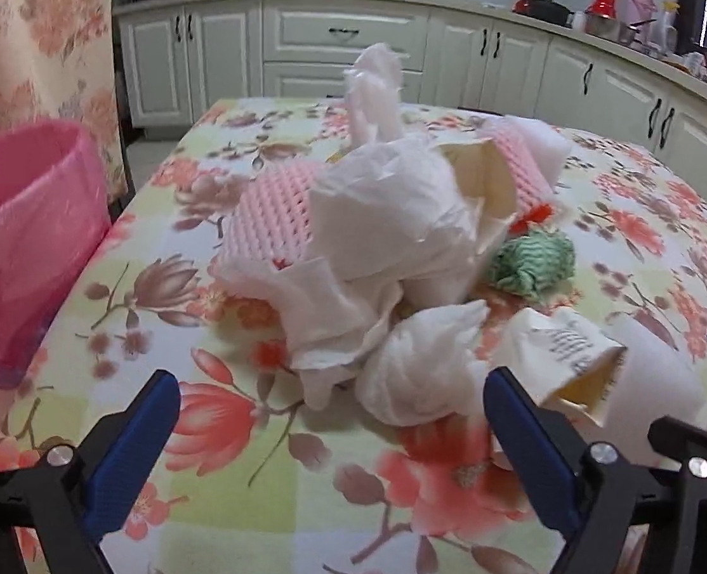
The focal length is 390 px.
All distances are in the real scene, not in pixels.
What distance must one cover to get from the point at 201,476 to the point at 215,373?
0.057 metres

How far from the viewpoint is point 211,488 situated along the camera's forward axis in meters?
0.148

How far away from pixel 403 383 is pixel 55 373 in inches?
7.54

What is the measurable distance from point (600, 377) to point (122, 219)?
34.2 centimetres

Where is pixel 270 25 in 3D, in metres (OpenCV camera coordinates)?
(-0.355, -1.151, 1.418)

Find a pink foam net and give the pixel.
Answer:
[274, 212]

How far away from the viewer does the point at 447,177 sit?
0.604 feet

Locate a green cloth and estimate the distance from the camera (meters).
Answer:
(531,259), 0.224 meters

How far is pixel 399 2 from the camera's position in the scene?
1343 millimetres

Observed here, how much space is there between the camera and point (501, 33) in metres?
1.393

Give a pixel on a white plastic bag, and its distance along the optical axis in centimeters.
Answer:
[391, 212], 16.5 centimeters

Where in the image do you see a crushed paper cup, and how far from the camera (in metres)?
(566,358), 0.147 metres

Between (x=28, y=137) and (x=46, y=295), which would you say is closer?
(x=46, y=295)

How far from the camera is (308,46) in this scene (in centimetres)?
149.1

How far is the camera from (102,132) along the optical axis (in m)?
0.565

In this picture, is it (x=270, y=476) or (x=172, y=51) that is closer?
(x=270, y=476)

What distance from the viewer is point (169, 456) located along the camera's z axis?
6.11 inches

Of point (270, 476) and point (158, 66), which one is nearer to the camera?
point (270, 476)

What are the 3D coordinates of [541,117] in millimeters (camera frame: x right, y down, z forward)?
(893, -779, 1567)

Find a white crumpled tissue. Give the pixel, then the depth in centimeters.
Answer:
(420, 367), 15.9 centimeters

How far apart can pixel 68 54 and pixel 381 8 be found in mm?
1388

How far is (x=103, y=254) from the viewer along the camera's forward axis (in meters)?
0.249
